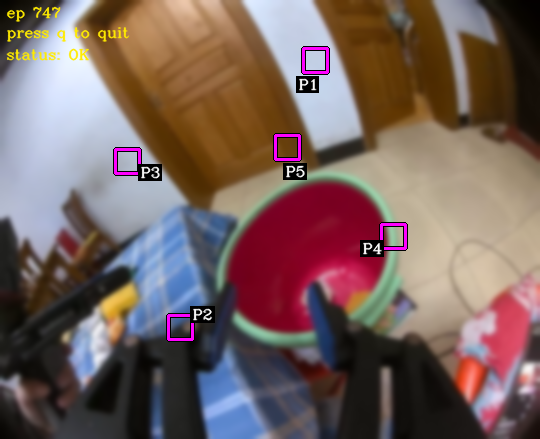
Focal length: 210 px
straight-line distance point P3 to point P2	1.62 metres
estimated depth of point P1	0.83 metres
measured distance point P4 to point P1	1.16 metres
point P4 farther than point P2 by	0.12 metres
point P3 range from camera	1.19 metres
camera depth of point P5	1.43 metres
